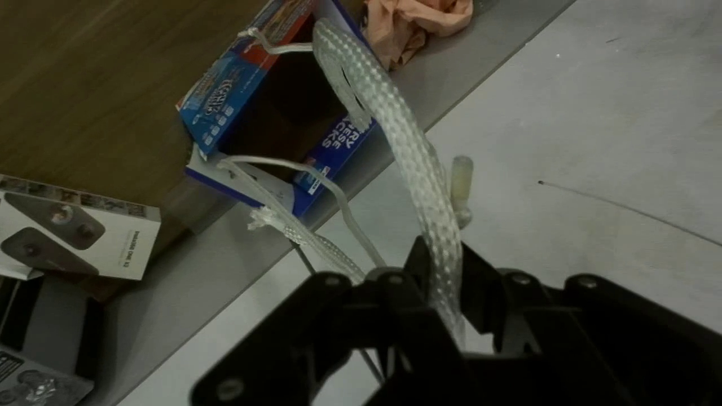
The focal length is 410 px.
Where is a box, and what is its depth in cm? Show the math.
Pixel: (71, 230)
Endpoints: (65, 271), (81, 192)
Apparent size = √((81 - 65)² + (271 - 192)²) = 81 px
Physical size ≈ 12.2 cm
Depth = focal length · physical size / apparent size = 410 · 12.2 / 81 = 61.8 cm
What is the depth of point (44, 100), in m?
0.58
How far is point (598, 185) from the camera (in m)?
0.40
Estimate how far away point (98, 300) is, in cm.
74.2
